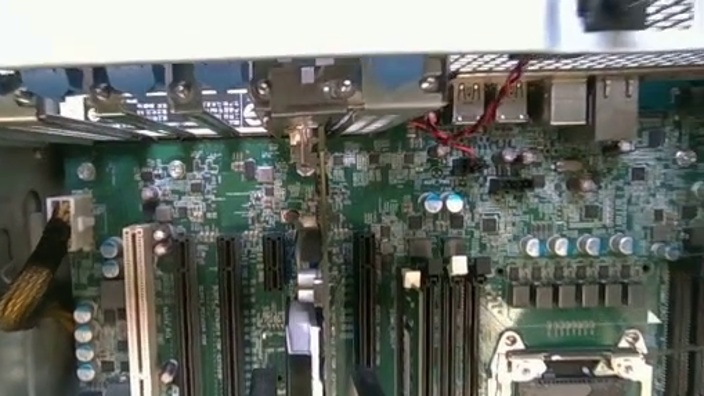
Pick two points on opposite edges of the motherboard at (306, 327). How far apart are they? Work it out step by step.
True span: about 28.3 cm
Edges: (76, 355), (695, 282)
Span in pixels = sqrt((695 - 76)^2 + (355 - 282)^2) = 623 px
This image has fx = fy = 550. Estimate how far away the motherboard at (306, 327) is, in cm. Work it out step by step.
Distance = focal length * true span / span in pixels = 550 * 28.3 / 623 = 25.0 cm
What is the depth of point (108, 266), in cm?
24.6
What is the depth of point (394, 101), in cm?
13.5
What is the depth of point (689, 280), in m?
0.243
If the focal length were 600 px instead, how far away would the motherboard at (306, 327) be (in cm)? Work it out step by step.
Distance = focal length * true span / span in pixels = 600 * 28.3 / 623 = 27.3 cm
